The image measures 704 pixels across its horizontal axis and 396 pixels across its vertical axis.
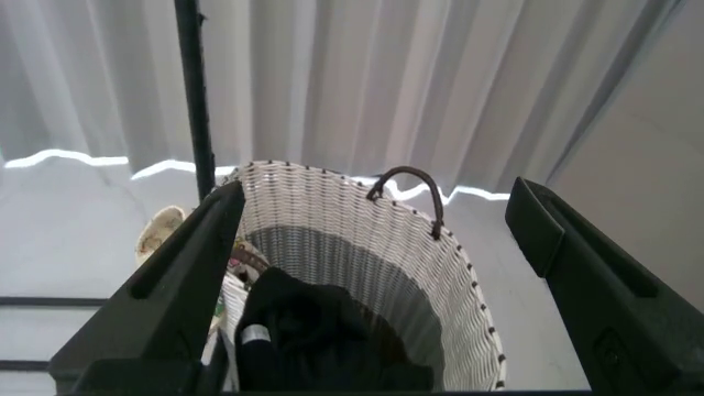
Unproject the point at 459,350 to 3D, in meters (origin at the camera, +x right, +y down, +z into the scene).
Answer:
(0.154, 0.212, 0.485)

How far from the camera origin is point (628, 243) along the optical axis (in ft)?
3.079

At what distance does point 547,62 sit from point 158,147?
146.7 centimetres

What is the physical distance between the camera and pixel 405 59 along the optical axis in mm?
1226

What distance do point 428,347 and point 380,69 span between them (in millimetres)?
936

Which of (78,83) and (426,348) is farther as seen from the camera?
(78,83)

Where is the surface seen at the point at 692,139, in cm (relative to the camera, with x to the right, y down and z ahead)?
(83.2, -13.6, 84.0)

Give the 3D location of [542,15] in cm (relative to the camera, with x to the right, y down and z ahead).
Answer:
(65.7, -60.4, 117.8)

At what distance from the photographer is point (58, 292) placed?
869 mm

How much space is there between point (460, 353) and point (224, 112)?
1.121 m

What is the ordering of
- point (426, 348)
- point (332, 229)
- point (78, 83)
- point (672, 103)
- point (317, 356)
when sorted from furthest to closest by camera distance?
1. point (78, 83)
2. point (672, 103)
3. point (332, 229)
4. point (426, 348)
5. point (317, 356)

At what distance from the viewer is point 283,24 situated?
1.089 meters

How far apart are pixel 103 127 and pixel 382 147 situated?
3.426ft

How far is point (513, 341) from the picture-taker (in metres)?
0.954

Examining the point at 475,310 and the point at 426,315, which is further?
the point at 426,315

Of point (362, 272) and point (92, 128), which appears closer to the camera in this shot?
point (362, 272)

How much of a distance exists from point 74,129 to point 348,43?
105.5 cm

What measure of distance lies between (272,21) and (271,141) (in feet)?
1.340

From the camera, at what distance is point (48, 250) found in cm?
96.4

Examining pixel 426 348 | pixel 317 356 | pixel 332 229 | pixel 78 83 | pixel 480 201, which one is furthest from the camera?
pixel 480 201

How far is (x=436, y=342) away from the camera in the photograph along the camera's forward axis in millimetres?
570

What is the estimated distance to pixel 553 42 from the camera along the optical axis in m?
1.232

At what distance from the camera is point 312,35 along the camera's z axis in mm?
1091
